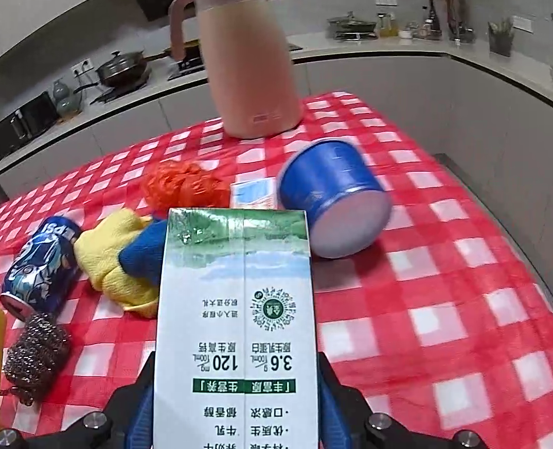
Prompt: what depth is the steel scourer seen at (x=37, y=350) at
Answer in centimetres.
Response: The depth is 17.5 cm.

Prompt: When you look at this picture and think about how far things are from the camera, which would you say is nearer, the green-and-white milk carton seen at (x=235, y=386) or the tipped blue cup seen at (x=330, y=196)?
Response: The green-and-white milk carton is the nearer one.

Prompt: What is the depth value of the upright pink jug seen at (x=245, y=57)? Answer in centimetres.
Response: Estimated at 38.2 cm.

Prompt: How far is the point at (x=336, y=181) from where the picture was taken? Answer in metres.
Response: Close to 0.205 m.

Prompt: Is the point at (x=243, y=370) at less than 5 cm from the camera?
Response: no

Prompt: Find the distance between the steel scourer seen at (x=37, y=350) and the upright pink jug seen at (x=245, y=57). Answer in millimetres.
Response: I get 406 mm.

